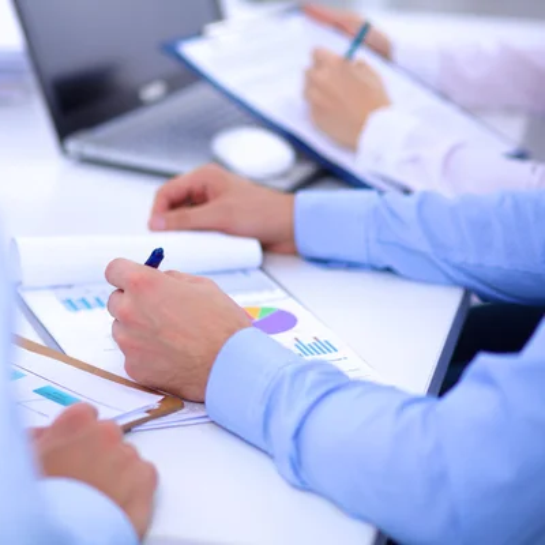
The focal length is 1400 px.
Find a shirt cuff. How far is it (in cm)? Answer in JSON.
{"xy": [245, 383], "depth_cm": 92.2}
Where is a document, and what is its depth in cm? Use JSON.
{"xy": [209, 255], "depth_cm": 112.2}
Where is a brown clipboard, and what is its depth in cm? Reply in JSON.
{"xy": [82, 365], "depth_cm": 97.6}
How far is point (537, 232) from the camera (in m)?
1.118
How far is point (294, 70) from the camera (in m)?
1.399
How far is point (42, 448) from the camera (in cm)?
85.6
